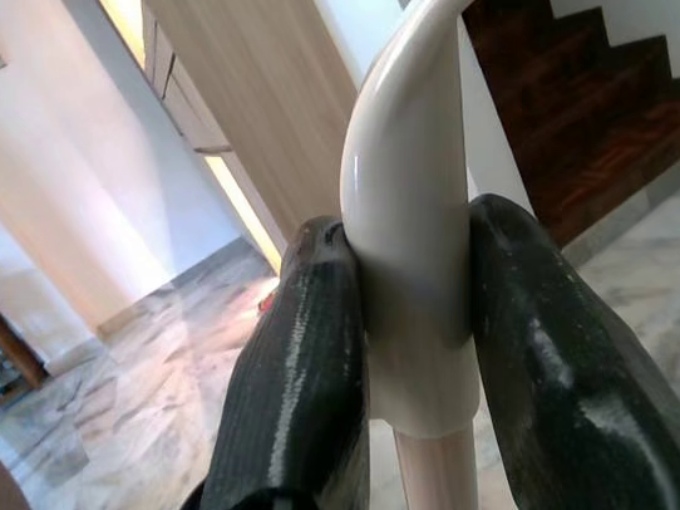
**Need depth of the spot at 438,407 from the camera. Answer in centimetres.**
9.9 centimetres

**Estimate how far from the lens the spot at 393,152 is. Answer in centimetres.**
7.1 centimetres

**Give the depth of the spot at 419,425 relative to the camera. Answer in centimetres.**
10.3 centimetres

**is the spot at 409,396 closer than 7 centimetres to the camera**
no

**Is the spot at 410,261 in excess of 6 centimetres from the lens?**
yes

